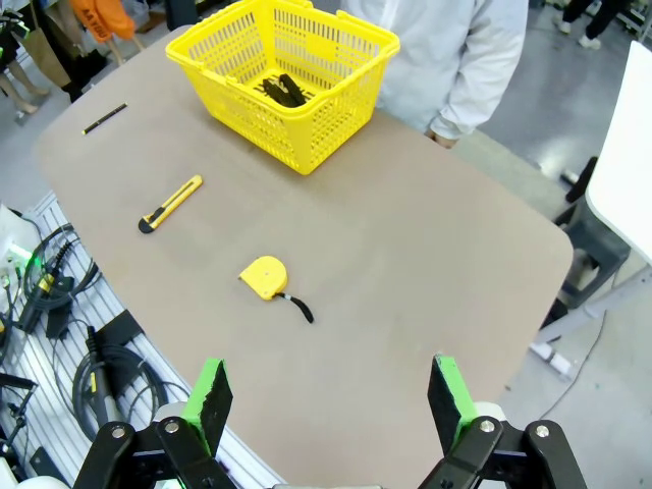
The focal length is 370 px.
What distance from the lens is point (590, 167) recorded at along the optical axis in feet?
4.777

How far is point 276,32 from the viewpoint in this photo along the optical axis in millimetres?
676

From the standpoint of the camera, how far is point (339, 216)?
1.962ft

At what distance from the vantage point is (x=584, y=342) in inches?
53.36

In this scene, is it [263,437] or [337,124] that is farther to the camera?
[337,124]

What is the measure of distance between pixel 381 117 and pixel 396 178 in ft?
0.500

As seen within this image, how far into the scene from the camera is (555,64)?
7.172 ft

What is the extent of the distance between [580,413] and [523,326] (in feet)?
3.996

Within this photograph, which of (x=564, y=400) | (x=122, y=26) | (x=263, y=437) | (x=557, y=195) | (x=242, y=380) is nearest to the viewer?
(x=263, y=437)

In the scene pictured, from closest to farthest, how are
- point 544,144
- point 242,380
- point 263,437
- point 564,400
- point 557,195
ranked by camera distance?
point 263,437 < point 242,380 < point 564,400 < point 557,195 < point 544,144

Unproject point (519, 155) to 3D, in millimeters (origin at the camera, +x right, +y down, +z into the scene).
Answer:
(1061, -538, 1802)

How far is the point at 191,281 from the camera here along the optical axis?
22.01 inches

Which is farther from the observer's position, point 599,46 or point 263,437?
point 599,46

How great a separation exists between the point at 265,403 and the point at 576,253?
1625mm

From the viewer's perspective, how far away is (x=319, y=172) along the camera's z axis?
25.09 inches

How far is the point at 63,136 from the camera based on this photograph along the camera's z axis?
748 millimetres

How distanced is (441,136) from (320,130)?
363mm

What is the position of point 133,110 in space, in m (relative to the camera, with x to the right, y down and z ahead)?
(-0.459, -0.339, 0.754)

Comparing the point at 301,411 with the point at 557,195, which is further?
the point at 557,195

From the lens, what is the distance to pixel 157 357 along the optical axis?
64.7 centimetres

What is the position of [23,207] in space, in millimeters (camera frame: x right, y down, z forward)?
(-1949, -294, 1801)

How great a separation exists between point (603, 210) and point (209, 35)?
2.793ft

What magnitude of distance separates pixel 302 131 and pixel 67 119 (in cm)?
73.8
